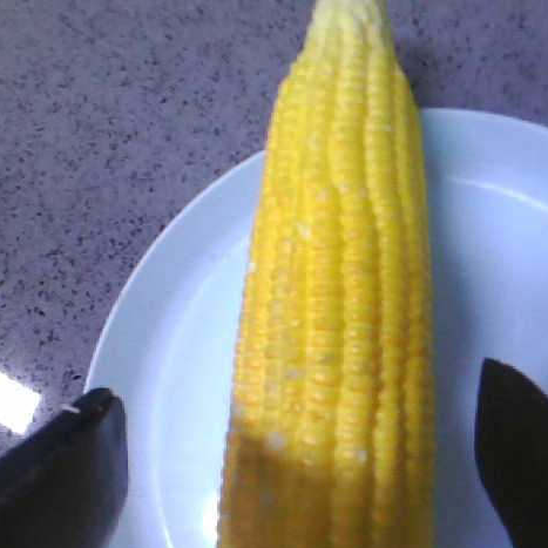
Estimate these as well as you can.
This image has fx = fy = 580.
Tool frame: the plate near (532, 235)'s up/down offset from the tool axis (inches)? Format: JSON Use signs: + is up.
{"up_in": 0.8}
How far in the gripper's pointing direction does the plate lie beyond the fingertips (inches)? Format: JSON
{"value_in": 2.5}
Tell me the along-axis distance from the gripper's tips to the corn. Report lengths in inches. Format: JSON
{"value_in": 0.8}
